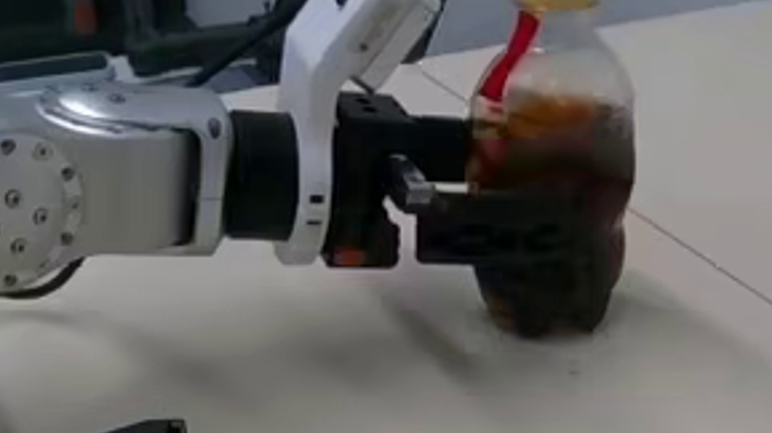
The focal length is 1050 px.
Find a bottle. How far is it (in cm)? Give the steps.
Location: (556, 100)
Edges: (474, 145), (631, 145)
Apparent span = 631 - 474 = 157 px
Physical span ≈ 6.0 cm
Distance = focal length * physical span / apparent span = 1050 * 6.0 / 157 = 40.1 cm
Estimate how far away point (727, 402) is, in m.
0.38
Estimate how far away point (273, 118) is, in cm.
37.1
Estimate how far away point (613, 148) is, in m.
0.39
